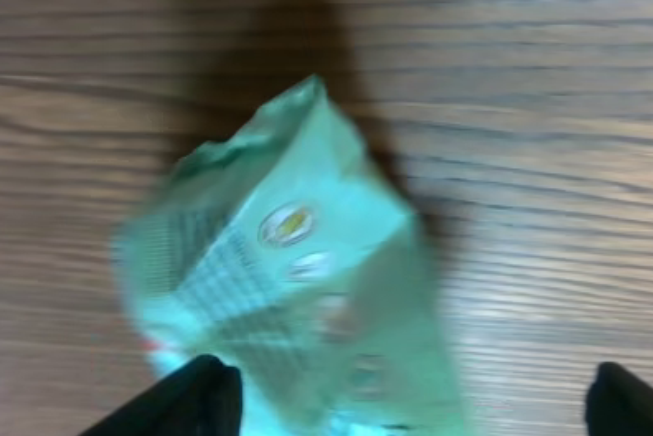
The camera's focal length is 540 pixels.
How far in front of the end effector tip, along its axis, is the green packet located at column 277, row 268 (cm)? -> 2.5 cm.
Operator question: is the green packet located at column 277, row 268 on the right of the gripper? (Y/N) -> N.
